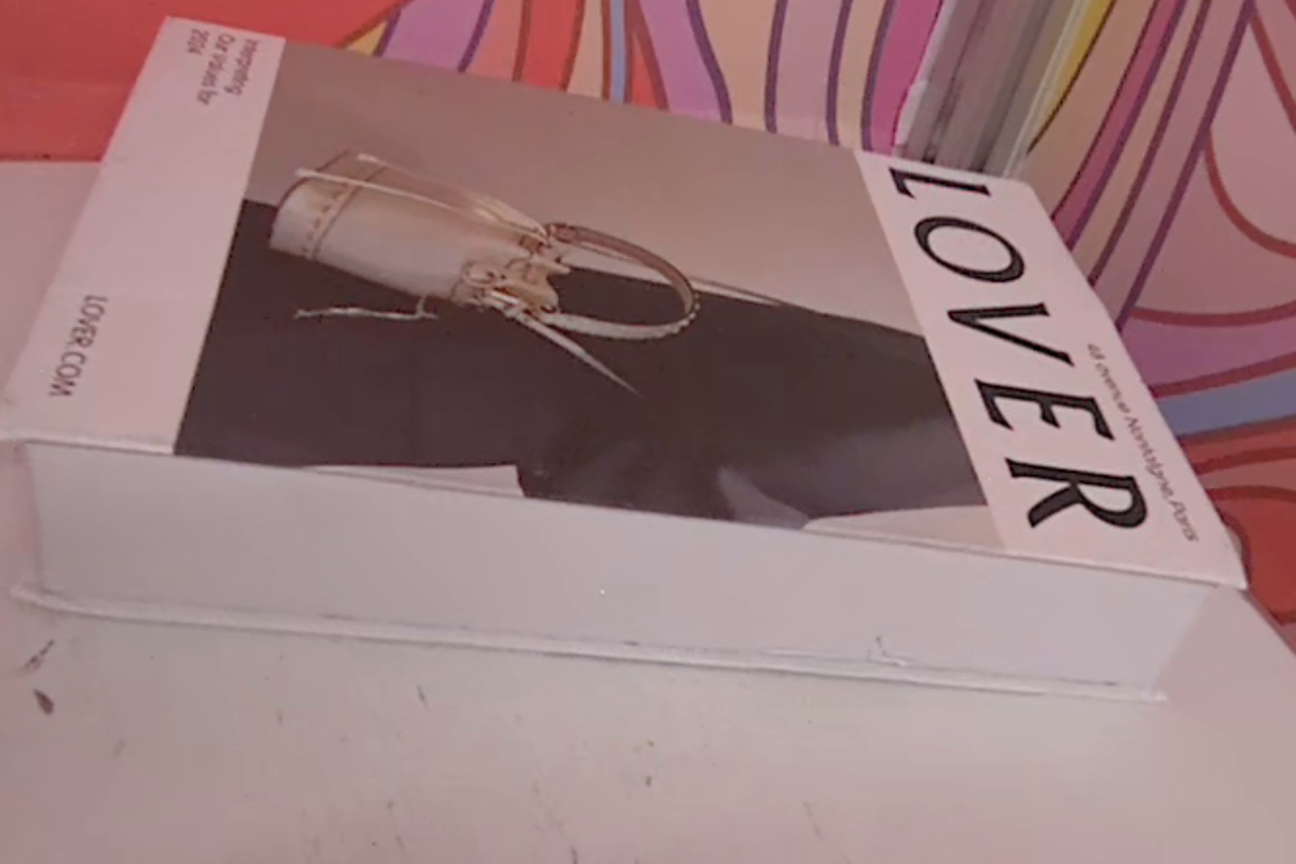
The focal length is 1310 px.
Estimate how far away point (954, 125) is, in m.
0.537
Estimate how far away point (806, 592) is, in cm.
28.7
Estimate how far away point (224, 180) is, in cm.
31.5
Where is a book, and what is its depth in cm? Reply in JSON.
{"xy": [479, 364], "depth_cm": 29.0}
